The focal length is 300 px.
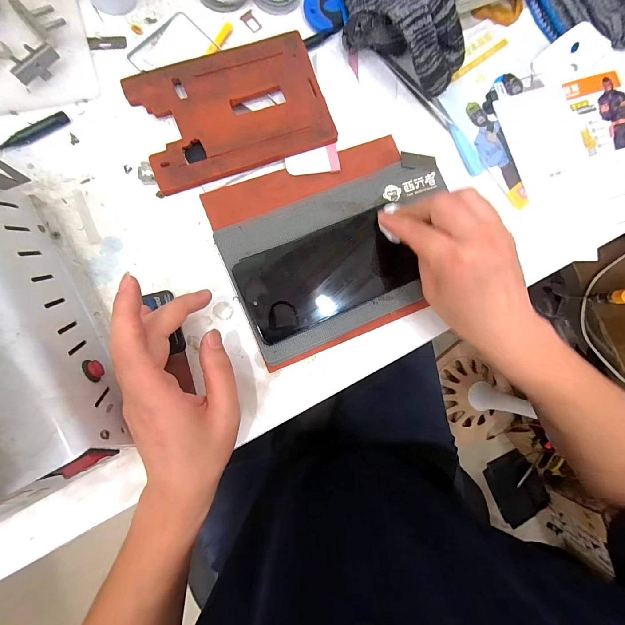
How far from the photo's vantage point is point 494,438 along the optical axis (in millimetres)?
1045

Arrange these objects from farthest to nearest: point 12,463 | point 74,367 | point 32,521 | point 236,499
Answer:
point 236,499 > point 32,521 > point 74,367 > point 12,463

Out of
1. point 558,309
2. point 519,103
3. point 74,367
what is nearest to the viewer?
point 74,367

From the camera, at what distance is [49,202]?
25.9 centimetres

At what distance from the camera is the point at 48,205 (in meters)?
0.259

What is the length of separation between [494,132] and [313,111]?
0.190 metres

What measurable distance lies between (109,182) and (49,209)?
54mm

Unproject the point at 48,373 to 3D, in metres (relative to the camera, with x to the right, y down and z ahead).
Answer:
(-0.157, 0.036, 0.180)

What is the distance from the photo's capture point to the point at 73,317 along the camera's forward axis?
231 millimetres

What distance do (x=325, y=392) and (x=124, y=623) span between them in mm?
225

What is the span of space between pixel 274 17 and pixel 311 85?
0.088 meters

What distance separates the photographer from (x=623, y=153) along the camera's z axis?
1.071ft

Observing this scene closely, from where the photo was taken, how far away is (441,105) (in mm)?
308

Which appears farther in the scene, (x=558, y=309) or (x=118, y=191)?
(x=558, y=309)

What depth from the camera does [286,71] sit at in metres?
0.283

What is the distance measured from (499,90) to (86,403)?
18.35 inches

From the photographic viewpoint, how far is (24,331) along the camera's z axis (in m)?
0.179

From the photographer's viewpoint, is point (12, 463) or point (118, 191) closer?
point (12, 463)

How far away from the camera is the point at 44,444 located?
0.559ft

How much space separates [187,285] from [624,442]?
375mm

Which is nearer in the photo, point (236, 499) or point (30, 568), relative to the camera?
point (236, 499)

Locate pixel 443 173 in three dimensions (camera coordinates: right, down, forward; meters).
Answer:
(0.132, -0.140, 0.305)

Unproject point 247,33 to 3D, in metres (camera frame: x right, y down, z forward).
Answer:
(-0.064, -0.271, 0.295)
